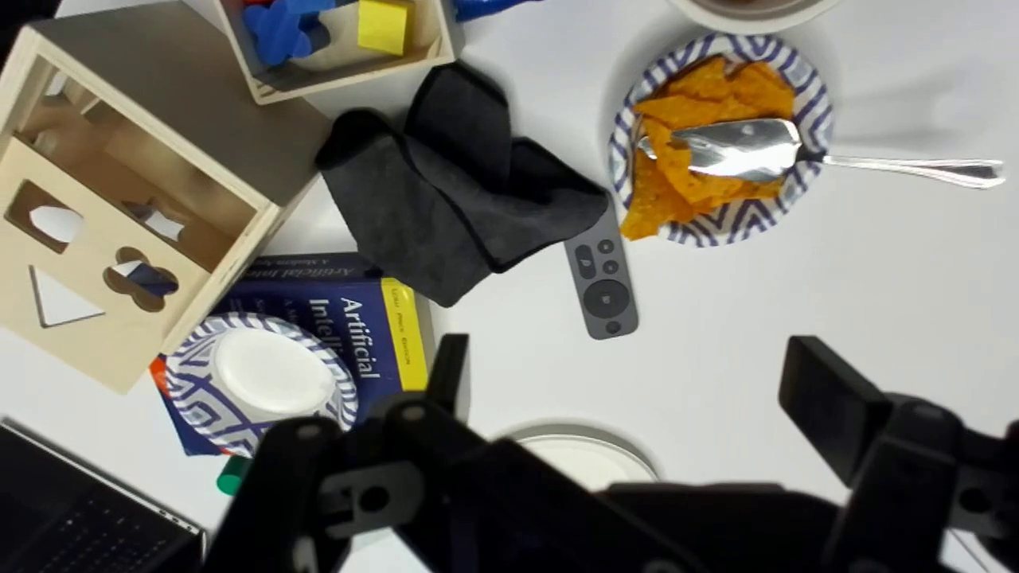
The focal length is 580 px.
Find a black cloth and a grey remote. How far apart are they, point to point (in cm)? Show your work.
Black cloth: pixel (458, 197), depth: about 40.3 cm
Grey remote: pixel (595, 255), depth: about 48.1 cm
Gap across the image: about 11.2 cm
Depth gap = 48.1 - 40.3 = 7.8 cm
Straight-line distance = sqrt(gap across the image^2 + depth gap^2) = sqrt(11.2^2 + 7.8^2) = 13.6 cm
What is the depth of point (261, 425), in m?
0.490
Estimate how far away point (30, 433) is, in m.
0.612
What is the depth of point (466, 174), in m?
0.389
